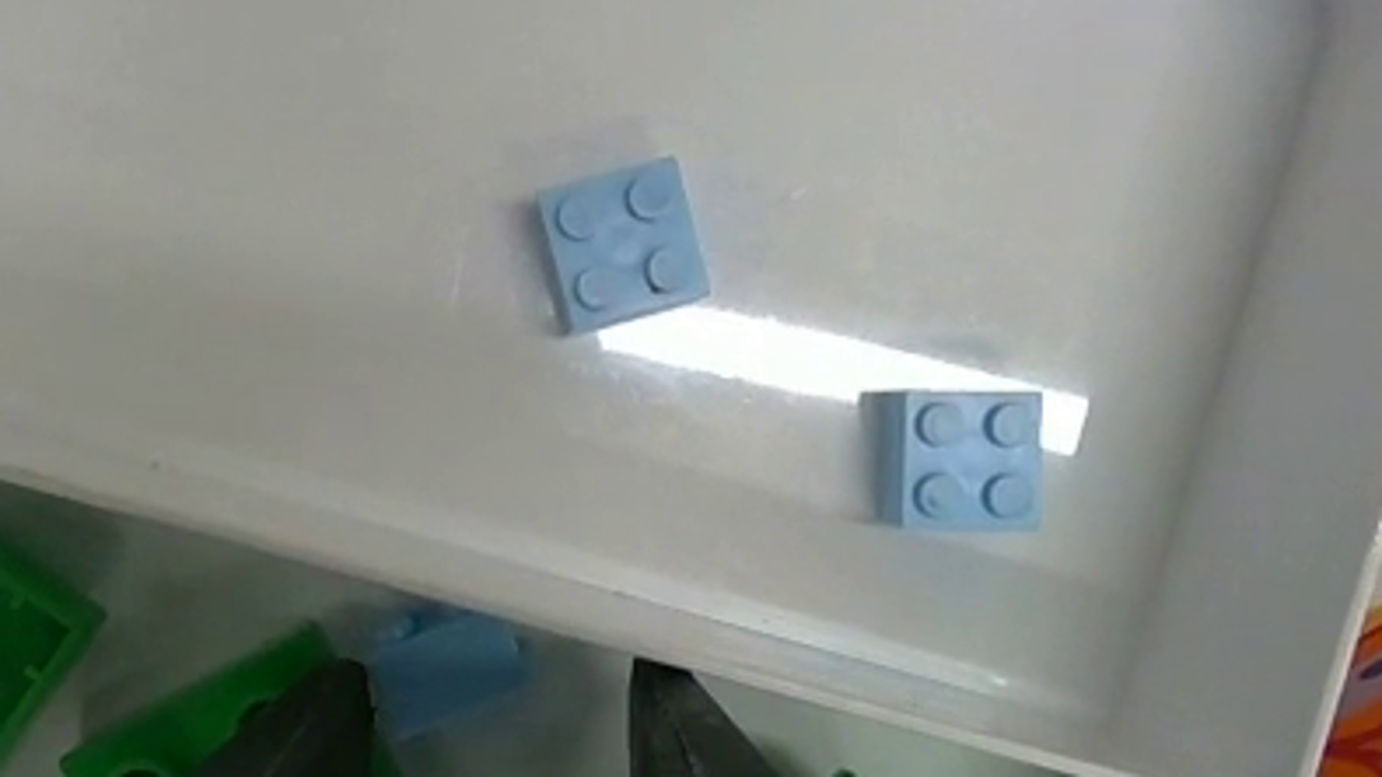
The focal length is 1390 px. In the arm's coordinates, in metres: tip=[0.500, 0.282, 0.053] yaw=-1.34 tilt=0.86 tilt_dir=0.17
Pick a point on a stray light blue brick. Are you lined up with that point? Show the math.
Stray light blue brick: pixel (449, 663)
Going straight down, the gripper lands at: (494, 675)
Offset right in the image ≈ -0.005 m
Offset up in the image ≈ 0.001 m
Image right, in the arm's axes = (cos(yaw), sin(yaw)) = (cos(-1.34), sin(-1.34)) = (0.229, -0.973)
Image up, in the arm's axes = (-sin(yaw), cos(yaw)) = (0.973, 0.229)
Move = offset right × image right + offset up × image up = -0.005 × (0.229, -0.973) + 0.001 × (0.973, 0.229) = (0.000, 0.005) m
Target = tip + move = (0.500, 0.282) + (0.000, 0.005) = (0.500, 0.287) m
Length of the move = √(0.000² + 0.005²) = 0.005 m
Lined up (within 0.02 m)? 0.005 < 0.02, so yes
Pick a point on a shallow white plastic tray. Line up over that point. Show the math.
Shallow white plastic tray: pixel (61, 85)
Going straight down, the gripper lands at: (494, 675)
Offset right in the image ≈ -0.048 m
Offset up in the image ≈ 0.067 m
Image right, in the arm's axes = (cos(yaw), sin(yaw)) = (cos(-1.34), sin(-1.34)) = (0.229, -0.973)
Image up, in the arm's axes = (-sin(yaw), cos(yaw)) = (0.973, 0.229)
Move = offset right × image right + offset up × image up = -0.048 × (0.229, -0.973) + 0.067 × (0.973, 0.229) = (0.054, 0.062) m
Target = tip + move = (0.500, 0.282) + (0.054, 0.062) = (0.554, 0.344) m
Length of the move = √(0.054² + 0.062²) = 0.082 m
Lined up before the move (within 0.02 m)? 0.082 ≥ 0.02, so no
